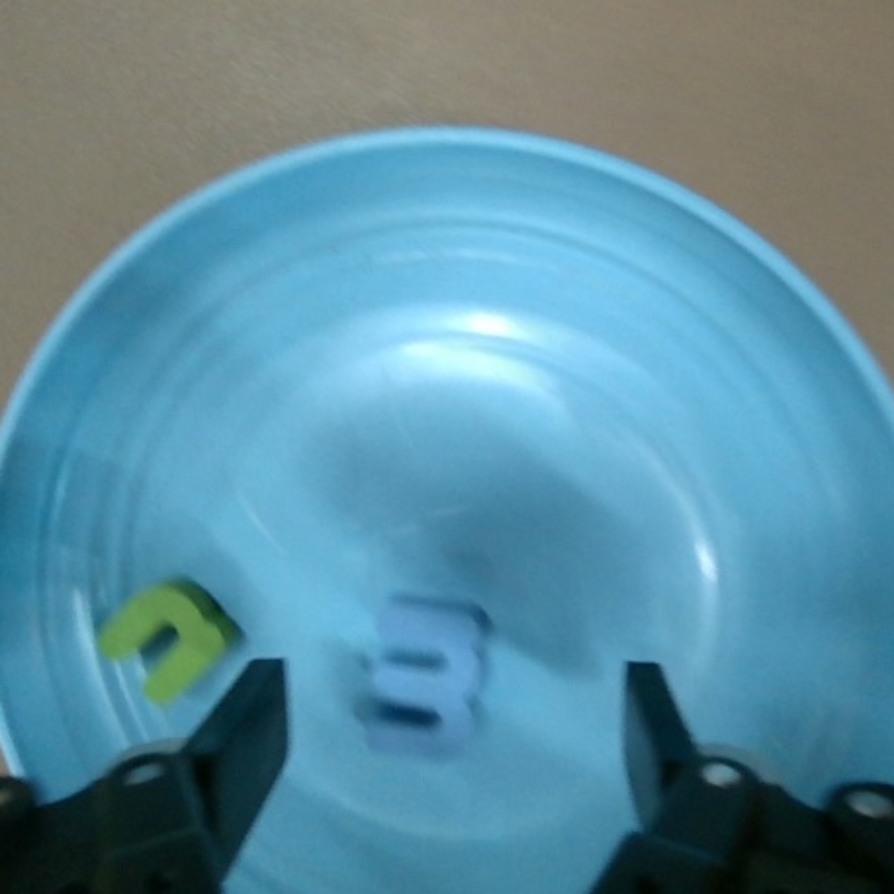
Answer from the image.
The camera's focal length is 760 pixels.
What side-to-side motion aligns the claw with the blue plate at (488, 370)? Report lengths in centimetres.
Answer:
0.7cm to the right
In the wrist-mounted camera's picture, how far above or below the tool's aim does the blue plate appear? Report lengths in centimetres.
Answer:
7.5cm up
how far away is the blue plate from the camera in this shot
Report lengths in centimetres.
Answer:
16.5cm
